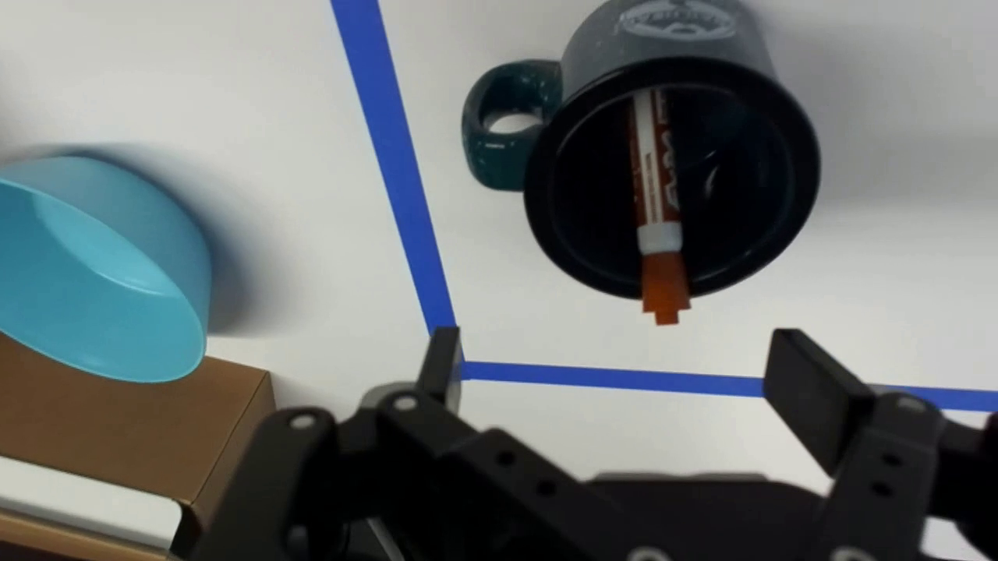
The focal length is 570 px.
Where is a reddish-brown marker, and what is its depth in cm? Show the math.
Pixel: (657, 179)
Endpoints: (635, 209), (679, 205)
Size in pixels = √((679 - 635)² + (209 - 205)²) = 44 px
True size ≈ 1.7 cm
Distance from the camera = focal length · true size / size in pixels = 570 · 1.7 / 44 = 22.0 cm
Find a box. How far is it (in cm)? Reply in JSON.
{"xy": [149, 421], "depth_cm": 44.9}
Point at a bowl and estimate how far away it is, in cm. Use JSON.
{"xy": [118, 257], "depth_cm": 42.2}
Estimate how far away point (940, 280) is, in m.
0.32
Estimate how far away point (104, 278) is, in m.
0.43
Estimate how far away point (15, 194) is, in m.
0.38
